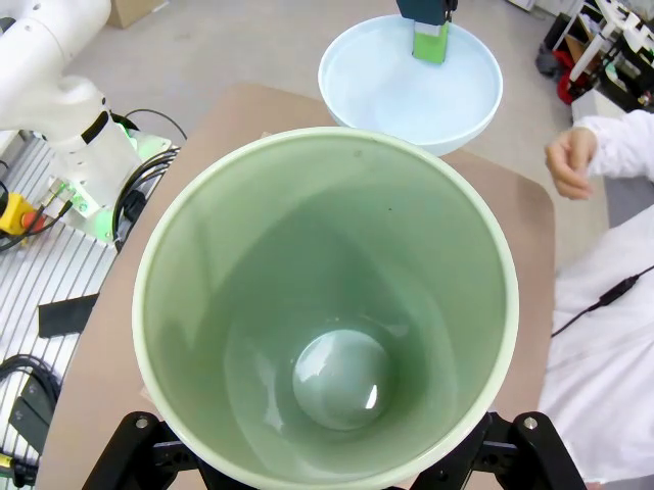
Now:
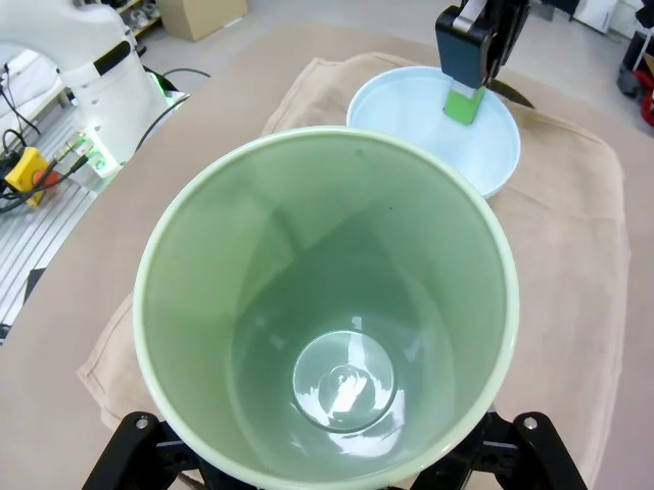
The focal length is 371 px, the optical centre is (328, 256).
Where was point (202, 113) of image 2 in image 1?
[183, 186]
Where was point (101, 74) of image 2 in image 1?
[87, 142]
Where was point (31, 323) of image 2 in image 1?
[88, 362]
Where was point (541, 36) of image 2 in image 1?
[467, 12]
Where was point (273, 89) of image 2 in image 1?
hidden
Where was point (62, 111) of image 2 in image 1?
[25, 144]
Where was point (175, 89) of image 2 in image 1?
[136, 128]
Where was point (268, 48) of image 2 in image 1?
[224, 115]
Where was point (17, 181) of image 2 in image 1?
[9, 226]
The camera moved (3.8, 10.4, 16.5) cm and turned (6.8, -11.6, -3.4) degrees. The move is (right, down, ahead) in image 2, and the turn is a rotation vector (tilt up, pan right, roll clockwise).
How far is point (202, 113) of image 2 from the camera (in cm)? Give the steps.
In image 1: (183, 186)
Lens distortion: too large to triangulate
Depth by eye ≈ 35.9 cm
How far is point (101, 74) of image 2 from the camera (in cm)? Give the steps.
In image 1: (87, 142)
Lens distortion: too large to triangulate
Depth by eye ≈ 37.2 cm
